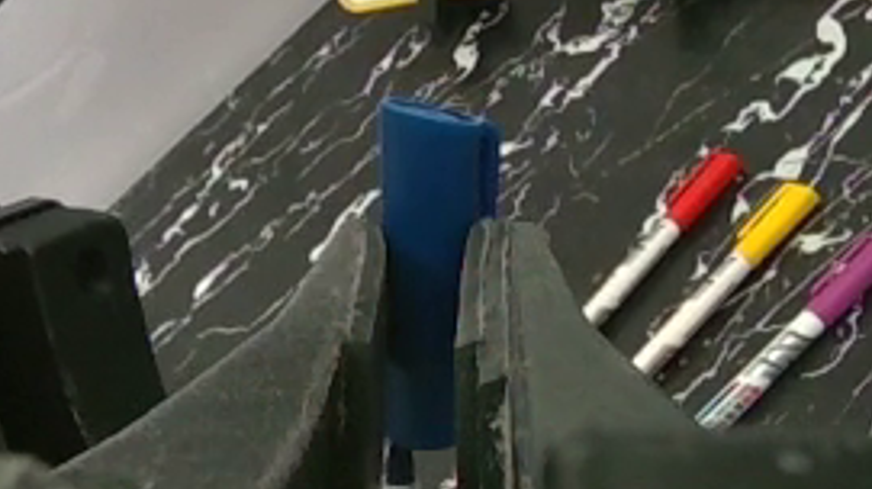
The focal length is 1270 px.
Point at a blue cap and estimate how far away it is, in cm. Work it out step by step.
Location: (436, 204)
Endpoints: (440, 107), (440, 448)
Apparent size = 448 − 107 = 341 px
Physical size ≈ 4.0 cm
Distance = focal length × physical size ÷ apparent size = 1270 × 4.0 ÷ 341 = 14.9 cm
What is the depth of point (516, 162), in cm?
62.4
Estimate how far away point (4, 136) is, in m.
0.775
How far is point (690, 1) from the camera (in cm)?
66.2
